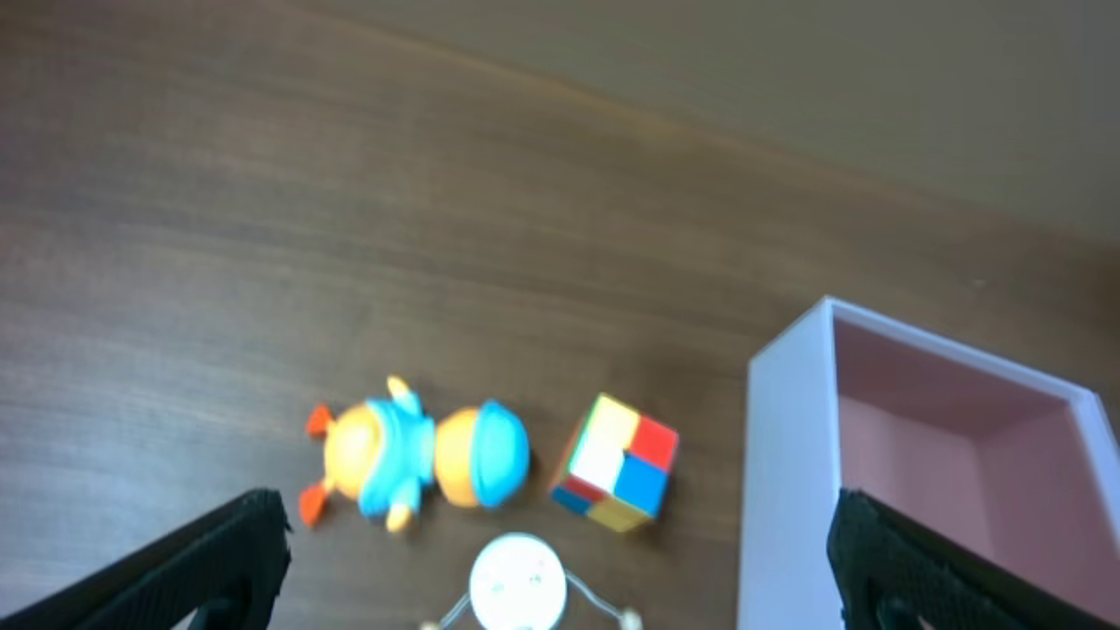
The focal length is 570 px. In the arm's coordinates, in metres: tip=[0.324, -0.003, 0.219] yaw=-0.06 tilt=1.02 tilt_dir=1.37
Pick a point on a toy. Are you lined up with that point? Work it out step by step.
Toy: at (391, 454)
Spot straight below the gripper: (452, 613)
Error right in the image ≈ -0.039 m
Error up in the image ≈ 0.066 m
Image right, in the arm's axes = (cos(yaw), sin(yaw)) = (cos(-0.06), sin(-0.06)) = (0.998, -0.060)
Image up, in the arm's axes = (-sin(yaw), cos(yaw)) = (0.060, 0.998)
Move = error right × image right + error up × image up = -0.039 × (0.998, -0.060) + 0.066 × (0.060, 0.998) = (-0.035, 0.068) m
Goal = tip + move = (0.324, -0.003) + (-0.035, 0.068) = (0.289, 0.065) m
Length of the move = √((-0.035)² + 0.068²) = 0.076 m
Lined up (within 0.02 m)? 0.076 ≥ 0.02, so no
